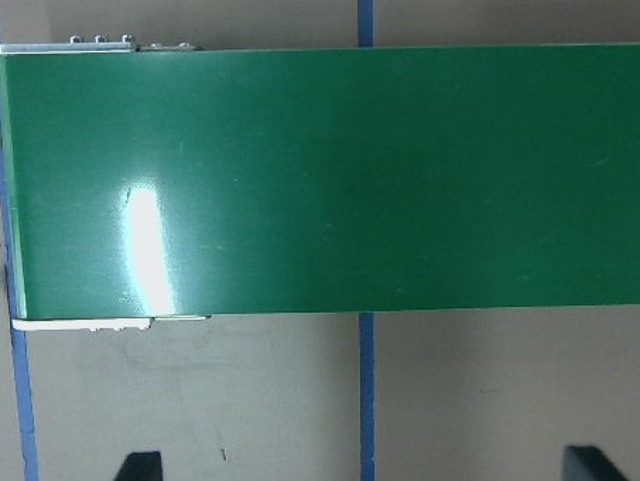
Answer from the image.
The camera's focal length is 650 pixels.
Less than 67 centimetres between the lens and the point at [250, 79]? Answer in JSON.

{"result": true}

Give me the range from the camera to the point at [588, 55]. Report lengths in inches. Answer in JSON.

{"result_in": 14.5}

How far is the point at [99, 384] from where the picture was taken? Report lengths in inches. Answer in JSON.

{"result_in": 18.0}

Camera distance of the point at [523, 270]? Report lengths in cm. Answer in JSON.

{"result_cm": 38.5}

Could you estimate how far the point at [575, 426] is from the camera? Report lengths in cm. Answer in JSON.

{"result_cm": 47.5}

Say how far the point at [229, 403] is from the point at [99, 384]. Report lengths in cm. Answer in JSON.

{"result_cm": 9.2}

